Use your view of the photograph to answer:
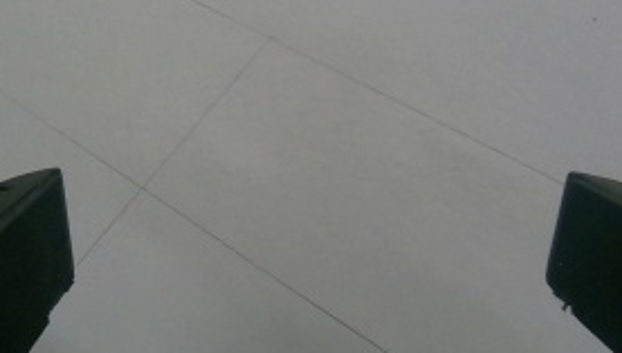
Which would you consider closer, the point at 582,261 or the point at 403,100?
the point at 582,261

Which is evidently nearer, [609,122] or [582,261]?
[582,261]

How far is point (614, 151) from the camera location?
208mm

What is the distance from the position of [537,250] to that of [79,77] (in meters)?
0.21

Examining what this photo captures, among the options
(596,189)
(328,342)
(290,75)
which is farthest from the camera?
(290,75)

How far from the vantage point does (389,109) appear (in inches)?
8.44

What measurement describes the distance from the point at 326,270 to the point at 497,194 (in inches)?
2.92

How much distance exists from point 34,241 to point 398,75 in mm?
177

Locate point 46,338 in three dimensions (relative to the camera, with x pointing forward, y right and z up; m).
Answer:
(0.168, -0.096, -0.058)

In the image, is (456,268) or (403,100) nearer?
(456,268)

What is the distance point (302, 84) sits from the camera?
0.717 ft

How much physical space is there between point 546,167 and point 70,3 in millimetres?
234

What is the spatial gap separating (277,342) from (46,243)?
109 mm

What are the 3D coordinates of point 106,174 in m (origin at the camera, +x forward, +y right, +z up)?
(0.197, -0.086, 0.001)

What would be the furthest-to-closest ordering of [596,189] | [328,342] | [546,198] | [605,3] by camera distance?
[605,3]
[546,198]
[328,342]
[596,189]

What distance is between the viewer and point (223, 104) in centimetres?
21.3

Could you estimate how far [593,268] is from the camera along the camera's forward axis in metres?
0.09

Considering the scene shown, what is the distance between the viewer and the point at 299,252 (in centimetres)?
18.7

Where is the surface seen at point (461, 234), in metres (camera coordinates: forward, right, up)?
(0.192, 0.056, -0.022)

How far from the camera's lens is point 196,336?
6.79 inches

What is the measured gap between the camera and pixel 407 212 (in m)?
0.20

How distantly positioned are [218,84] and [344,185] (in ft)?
0.24

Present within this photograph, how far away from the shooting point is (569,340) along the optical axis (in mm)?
178
